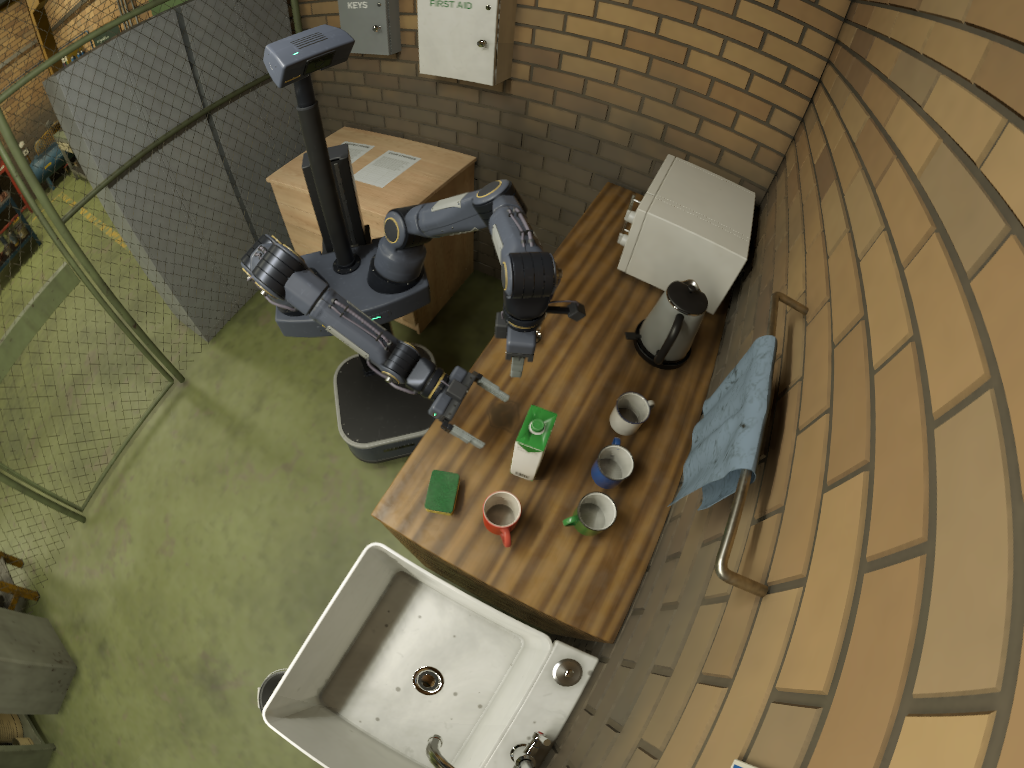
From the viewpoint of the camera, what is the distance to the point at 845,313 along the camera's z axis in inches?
19.27

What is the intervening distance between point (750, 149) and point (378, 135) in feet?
5.97

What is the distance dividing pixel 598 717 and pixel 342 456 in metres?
1.64

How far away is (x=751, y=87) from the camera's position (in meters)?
1.08

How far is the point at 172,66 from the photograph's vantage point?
1.13 metres

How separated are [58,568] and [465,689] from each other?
8.273ft

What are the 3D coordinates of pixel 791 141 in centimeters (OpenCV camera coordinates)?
(99.4, -86.2, 115.0)

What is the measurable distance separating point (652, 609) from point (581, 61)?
174.8cm

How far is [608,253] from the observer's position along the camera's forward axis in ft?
4.70

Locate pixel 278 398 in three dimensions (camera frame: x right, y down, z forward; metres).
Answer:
(-1.222, 0.076, 2.047)

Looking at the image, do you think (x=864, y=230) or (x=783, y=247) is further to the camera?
(x=783, y=247)

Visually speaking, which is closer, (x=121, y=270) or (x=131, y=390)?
(x=131, y=390)

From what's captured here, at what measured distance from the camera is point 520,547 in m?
0.92

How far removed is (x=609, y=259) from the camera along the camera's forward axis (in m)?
1.42

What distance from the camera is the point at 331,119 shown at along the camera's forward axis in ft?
6.81

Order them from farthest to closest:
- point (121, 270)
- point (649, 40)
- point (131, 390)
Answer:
1. point (121, 270)
2. point (131, 390)
3. point (649, 40)

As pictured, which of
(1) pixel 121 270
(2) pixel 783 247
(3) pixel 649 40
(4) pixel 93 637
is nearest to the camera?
(2) pixel 783 247

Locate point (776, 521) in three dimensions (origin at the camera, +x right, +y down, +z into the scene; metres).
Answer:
(0.340, 0.177, 0.467)

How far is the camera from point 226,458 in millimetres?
1849

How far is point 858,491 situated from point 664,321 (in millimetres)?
812

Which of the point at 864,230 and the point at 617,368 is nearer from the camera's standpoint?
the point at 864,230

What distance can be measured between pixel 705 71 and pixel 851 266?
1100mm

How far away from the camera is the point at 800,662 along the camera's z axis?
10.73 inches
